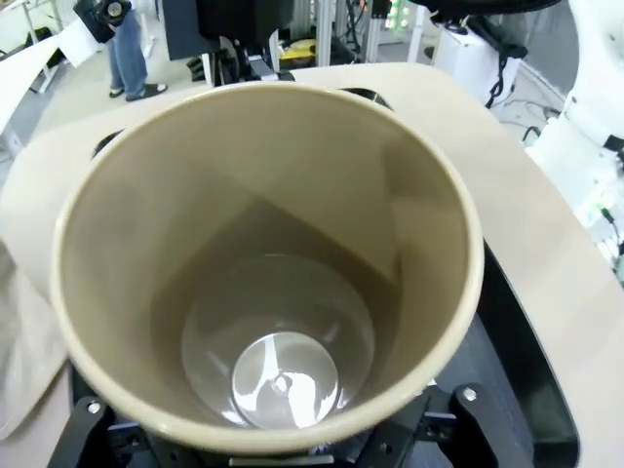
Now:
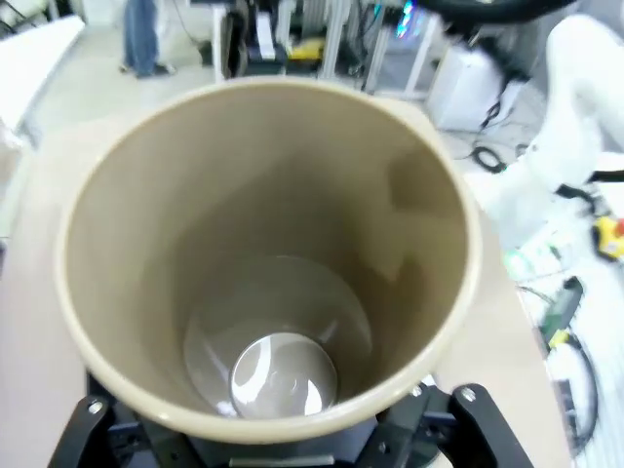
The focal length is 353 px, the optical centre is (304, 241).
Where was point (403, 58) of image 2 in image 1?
[396, 47]
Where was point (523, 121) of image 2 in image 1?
[525, 98]
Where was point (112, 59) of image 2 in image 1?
[100, 84]
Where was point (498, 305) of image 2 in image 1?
[584, 275]
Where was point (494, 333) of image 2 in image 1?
[588, 309]
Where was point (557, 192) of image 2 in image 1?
[604, 146]
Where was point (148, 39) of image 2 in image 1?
[135, 60]
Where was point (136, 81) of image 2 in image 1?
[127, 103]
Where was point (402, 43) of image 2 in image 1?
[393, 33]
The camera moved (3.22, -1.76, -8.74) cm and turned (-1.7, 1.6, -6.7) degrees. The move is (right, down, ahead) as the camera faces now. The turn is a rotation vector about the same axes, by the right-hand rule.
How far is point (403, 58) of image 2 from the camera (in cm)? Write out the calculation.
In image 1: (396, 47)
Lens distortion: too large to triangulate
Depth ≈ 248.0 cm
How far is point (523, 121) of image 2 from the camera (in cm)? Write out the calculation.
In image 1: (525, 98)
Lens distortion: too large to triangulate
Depth ≈ 217.6 cm
